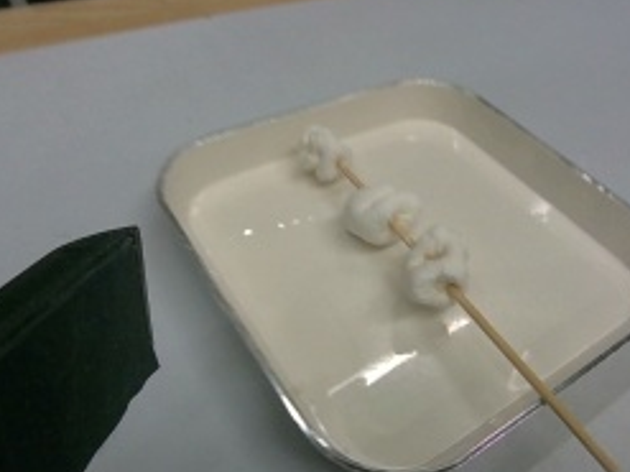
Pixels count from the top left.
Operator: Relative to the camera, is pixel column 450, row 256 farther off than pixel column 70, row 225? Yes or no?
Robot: No.
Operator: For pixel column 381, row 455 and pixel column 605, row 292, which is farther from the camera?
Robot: pixel column 605, row 292
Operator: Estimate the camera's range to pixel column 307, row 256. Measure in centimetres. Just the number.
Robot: 20.5
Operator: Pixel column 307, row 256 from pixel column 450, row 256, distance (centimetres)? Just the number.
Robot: 5.3
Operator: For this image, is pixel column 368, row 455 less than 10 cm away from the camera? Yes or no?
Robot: No.
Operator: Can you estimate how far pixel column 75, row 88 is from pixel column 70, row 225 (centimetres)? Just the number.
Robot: 9.6
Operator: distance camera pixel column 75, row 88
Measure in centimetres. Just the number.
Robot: 27.8
